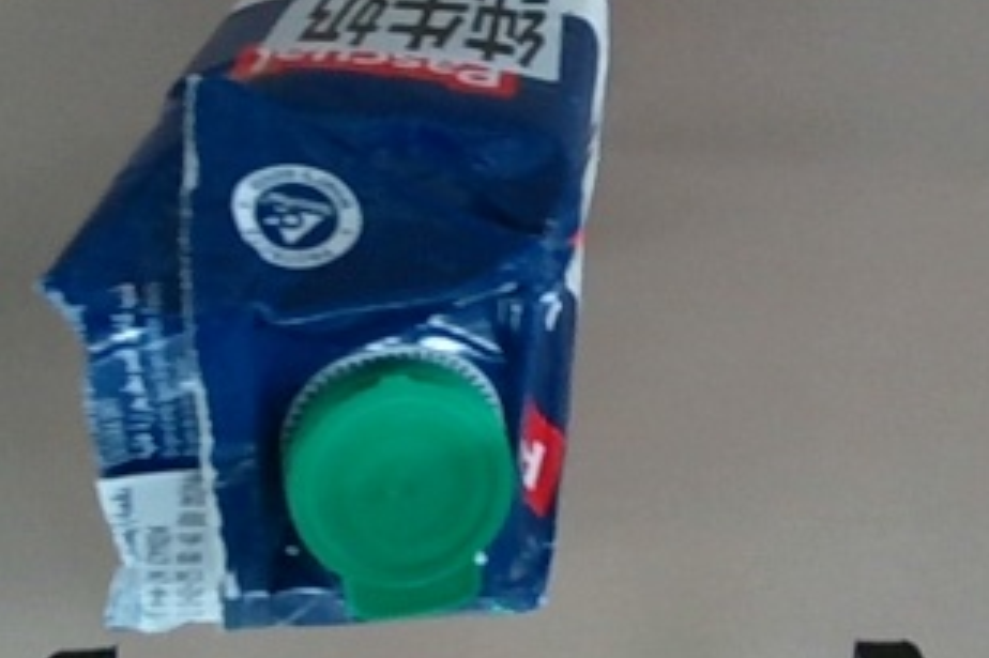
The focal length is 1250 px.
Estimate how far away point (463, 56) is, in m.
0.204
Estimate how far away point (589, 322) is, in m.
0.395
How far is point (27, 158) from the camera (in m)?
0.372
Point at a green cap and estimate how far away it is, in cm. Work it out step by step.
Pixel: (402, 479)
Endpoints: (291, 500), (510, 469)
Span in the image = √((510 - 291)² + (500 - 469)²) = 221 px
Physical span ≈ 3.0 cm
Depth = focal length × physical span / span in the image = 1250 × 3.0 / 221 = 17.0 cm
